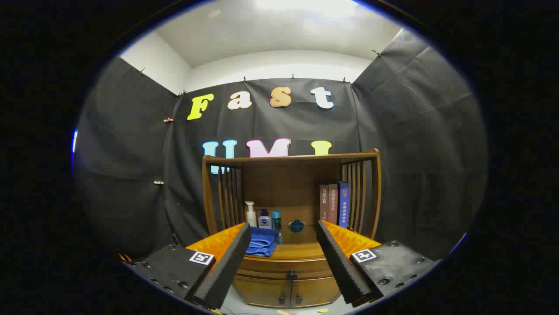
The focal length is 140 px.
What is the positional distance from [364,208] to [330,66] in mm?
1956

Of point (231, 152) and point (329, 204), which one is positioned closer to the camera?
point (329, 204)

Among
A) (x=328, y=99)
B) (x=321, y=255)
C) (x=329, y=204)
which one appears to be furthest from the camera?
(x=328, y=99)

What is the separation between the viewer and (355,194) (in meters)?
0.539

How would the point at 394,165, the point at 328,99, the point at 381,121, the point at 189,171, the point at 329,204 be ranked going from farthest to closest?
the point at 328,99, the point at 189,171, the point at 381,121, the point at 394,165, the point at 329,204

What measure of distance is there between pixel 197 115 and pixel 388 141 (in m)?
1.692

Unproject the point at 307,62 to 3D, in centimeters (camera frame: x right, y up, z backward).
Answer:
(32.5, 152.2, -141.3)

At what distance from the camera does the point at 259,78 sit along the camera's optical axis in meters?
1.337

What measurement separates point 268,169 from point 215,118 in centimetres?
86.4

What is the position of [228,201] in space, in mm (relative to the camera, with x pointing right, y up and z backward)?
(-227, -183, -554)

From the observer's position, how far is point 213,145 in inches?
43.53

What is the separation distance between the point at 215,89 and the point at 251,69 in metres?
0.556

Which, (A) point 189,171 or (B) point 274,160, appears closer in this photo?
(B) point 274,160

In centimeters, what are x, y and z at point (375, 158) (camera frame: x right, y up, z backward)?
(28.9, 1.9, -37.7)

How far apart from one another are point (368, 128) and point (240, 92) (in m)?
1.283

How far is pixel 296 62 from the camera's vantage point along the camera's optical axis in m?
1.412

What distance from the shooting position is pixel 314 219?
0.681 meters

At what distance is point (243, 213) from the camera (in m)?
0.666

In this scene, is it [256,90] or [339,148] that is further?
[256,90]

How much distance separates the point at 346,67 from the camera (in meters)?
1.395

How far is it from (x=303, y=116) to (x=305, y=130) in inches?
6.33

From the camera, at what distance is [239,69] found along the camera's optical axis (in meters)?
1.385

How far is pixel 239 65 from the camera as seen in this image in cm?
140.9
